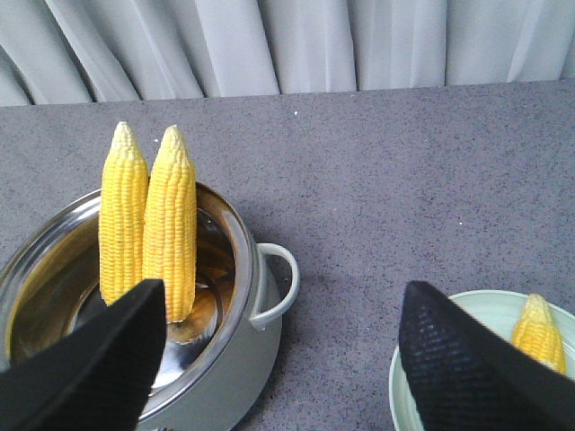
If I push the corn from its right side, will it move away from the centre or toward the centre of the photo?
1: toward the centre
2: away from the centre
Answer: 2: away from the centre
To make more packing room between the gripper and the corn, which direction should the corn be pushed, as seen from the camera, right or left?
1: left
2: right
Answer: 1: left
